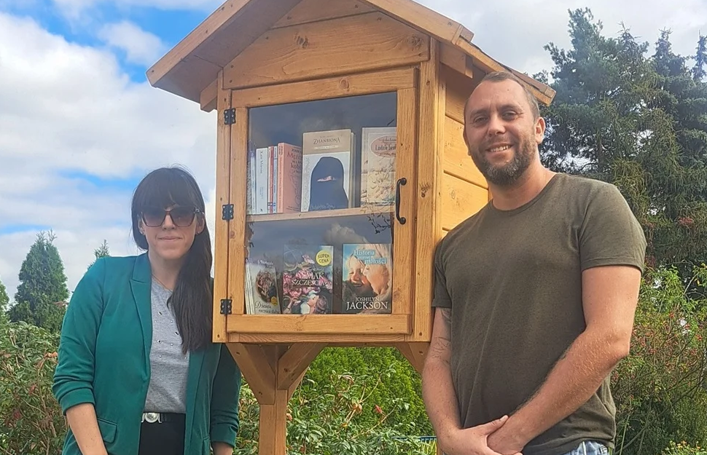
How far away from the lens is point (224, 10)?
2.74 m

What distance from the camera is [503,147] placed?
219 centimetres

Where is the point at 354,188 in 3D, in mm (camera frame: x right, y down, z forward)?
(4, -132, 2704)

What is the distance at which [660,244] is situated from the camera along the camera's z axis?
16663mm

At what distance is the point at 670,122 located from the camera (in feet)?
58.1

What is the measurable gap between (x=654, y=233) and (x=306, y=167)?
1531cm

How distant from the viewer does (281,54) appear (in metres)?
2.80

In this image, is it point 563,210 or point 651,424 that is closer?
point 563,210

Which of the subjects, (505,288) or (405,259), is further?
(405,259)

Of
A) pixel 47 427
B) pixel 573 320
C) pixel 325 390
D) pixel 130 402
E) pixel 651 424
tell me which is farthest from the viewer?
pixel 651 424

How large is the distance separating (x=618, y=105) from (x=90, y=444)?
58.4 feet

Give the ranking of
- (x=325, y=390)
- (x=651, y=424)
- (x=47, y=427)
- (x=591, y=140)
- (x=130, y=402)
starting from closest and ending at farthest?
1. (x=130, y=402)
2. (x=47, y=427)
3. (x=325, y=390)
4. (x=651, y=424)
5. (x=591, y=140)

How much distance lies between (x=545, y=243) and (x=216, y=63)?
1424mm

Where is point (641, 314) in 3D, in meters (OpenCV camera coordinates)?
(2.66, 0.80, 7.41)

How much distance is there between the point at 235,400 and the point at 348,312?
1.82ft

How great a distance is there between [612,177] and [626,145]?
3.28 ft

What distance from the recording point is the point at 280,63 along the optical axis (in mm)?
2796

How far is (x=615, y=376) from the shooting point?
6780mm

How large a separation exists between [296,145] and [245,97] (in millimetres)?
248

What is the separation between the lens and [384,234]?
8.51ft

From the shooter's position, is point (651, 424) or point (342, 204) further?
point (651, 424)

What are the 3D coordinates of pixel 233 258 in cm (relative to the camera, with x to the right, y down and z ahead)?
(-41, 11, 277)

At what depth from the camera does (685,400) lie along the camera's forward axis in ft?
22.6
